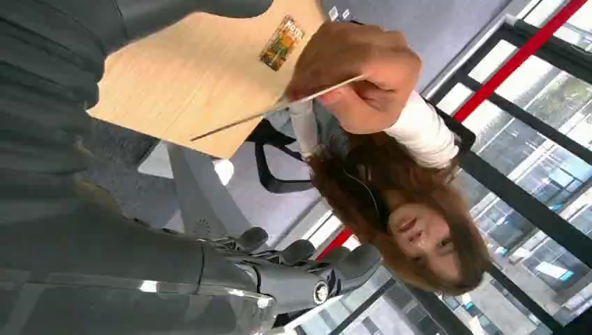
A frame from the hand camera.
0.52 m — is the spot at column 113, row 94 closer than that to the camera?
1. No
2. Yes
2
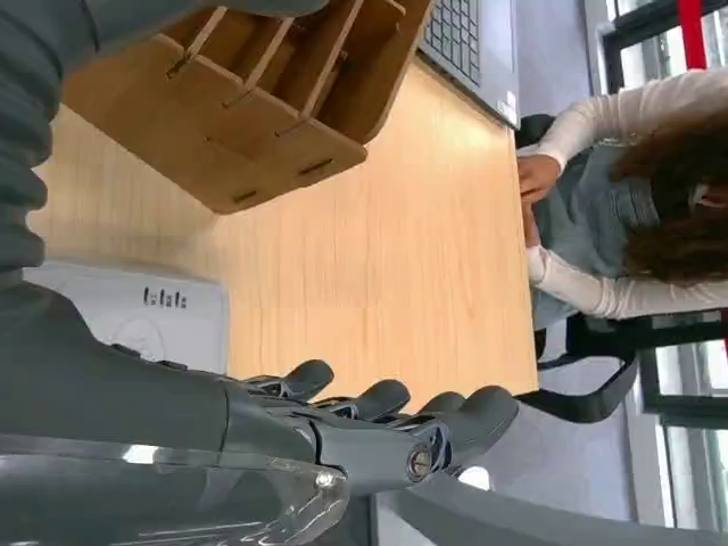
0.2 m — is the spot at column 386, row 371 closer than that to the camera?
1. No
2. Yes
1
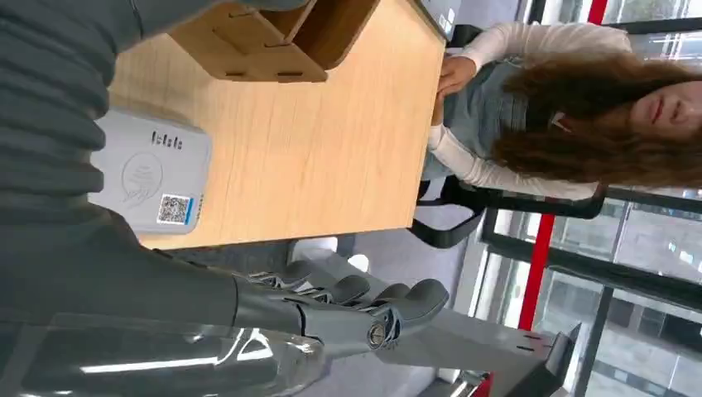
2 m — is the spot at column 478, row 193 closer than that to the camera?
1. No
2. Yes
2
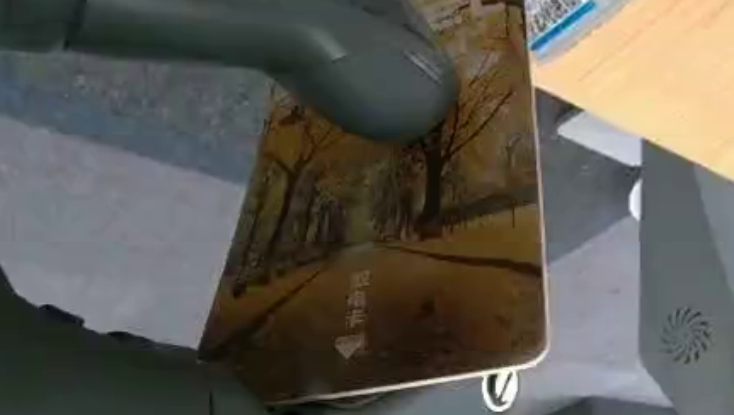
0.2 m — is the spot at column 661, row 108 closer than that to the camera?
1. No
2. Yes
1
